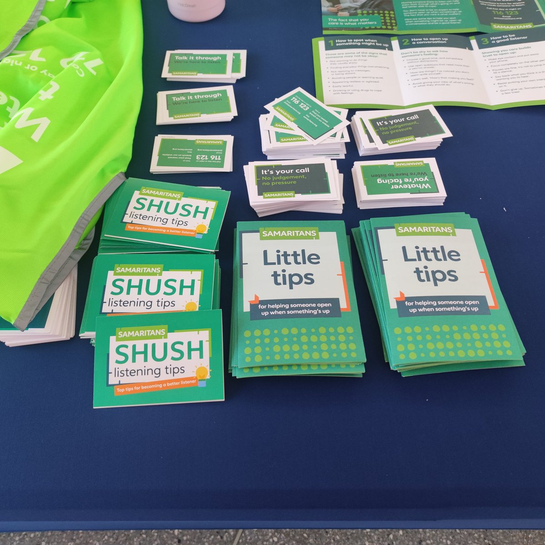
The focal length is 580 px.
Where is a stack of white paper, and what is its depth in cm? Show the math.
Pixel: (398, 131)
Endpoints: (354, 133), (446, 127)
Span in the image = √((446 - 354)² + (133 - 127)²) = 92 px
True span ≈ 9.9 cm
Depth = focal length × true span / span in the image = 580 × 9.9 / 92 = 62.4 cm
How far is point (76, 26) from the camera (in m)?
0.666
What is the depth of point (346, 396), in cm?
48.6
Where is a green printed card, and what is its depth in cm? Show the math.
Pixel: (436, 294)
Endpoints: (383, 219), (487, 366)
Span in the image = √((487 - 383)² + (366 - 219)²) = 180 px
True span ≈ 15.6 cm
Depth = focal length × true span / span in the image = 580 × 15.6 / 180 = 50.3 cm
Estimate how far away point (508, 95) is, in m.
0.671
